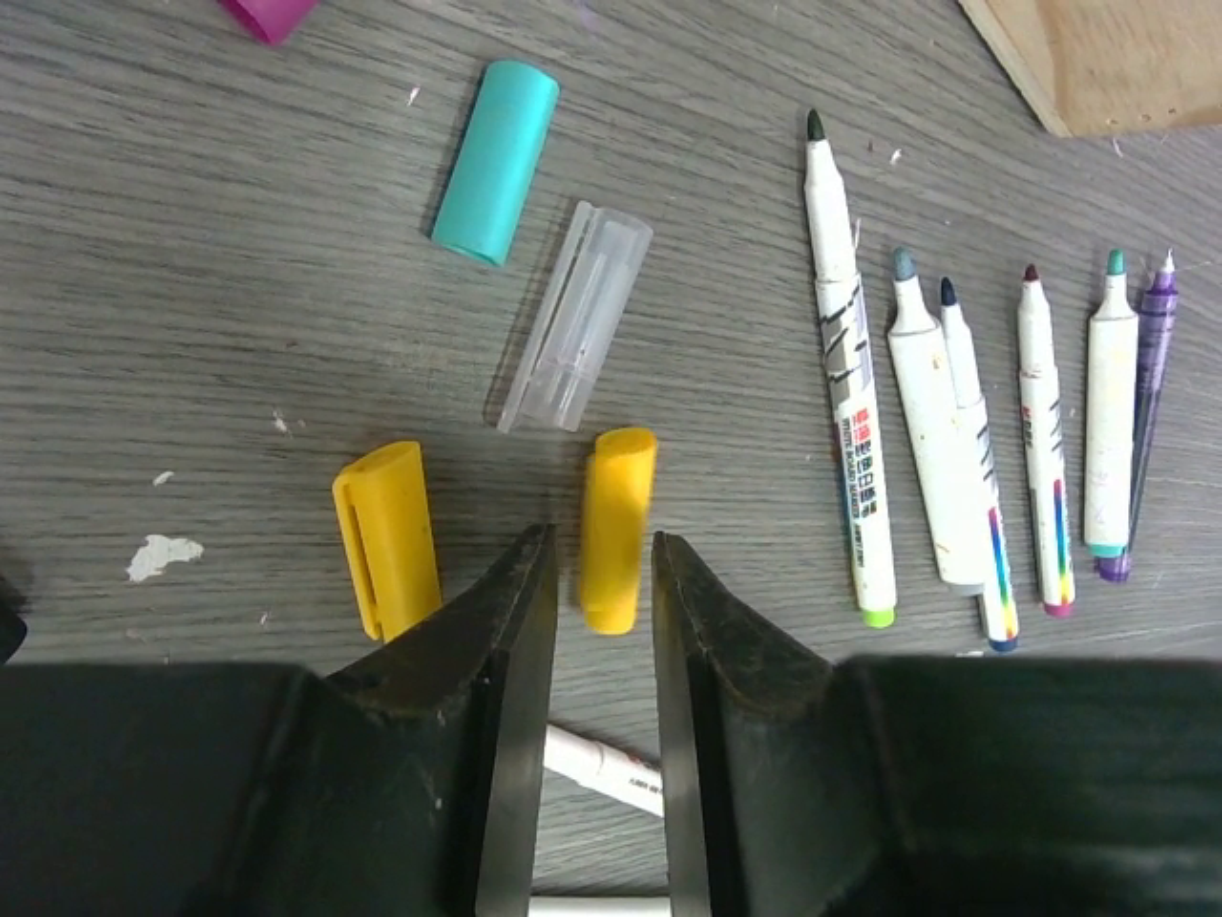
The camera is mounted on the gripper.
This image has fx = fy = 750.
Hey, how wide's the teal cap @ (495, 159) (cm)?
1.2

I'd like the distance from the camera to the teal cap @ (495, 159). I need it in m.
0.117

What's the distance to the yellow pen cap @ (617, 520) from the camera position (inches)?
5.7

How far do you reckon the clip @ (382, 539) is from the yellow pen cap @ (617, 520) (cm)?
4.4

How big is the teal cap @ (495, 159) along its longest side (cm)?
3.1

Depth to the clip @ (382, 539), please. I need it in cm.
12.4

